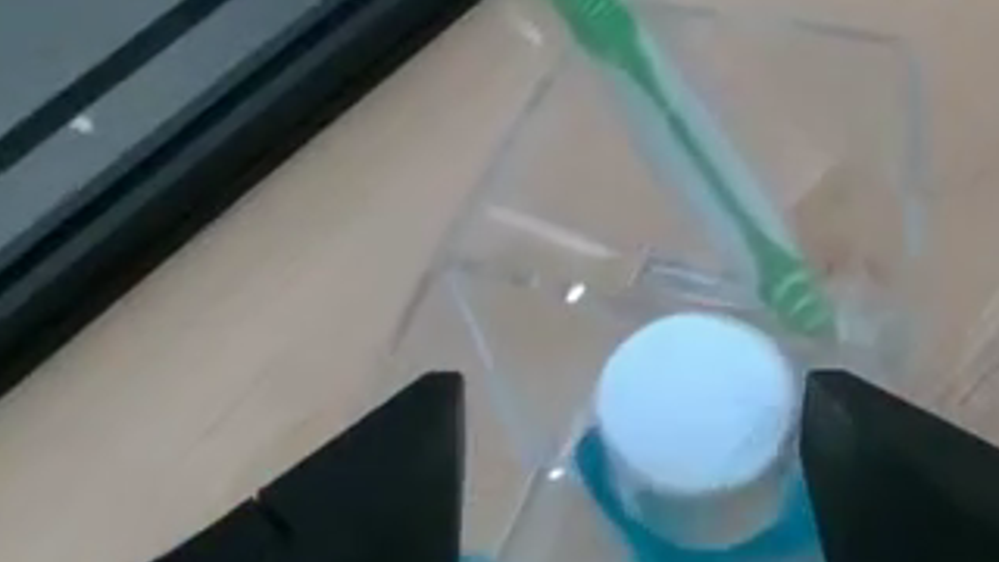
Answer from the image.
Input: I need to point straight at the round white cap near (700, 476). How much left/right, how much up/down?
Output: 0.7 centimetres to the right, then 0.6 centimetres down
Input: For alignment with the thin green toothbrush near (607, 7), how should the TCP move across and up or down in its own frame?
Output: 0.1 centimetres to the right, then 3.4 centimetres up
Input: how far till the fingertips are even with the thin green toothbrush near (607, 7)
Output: 6.0 centimetres
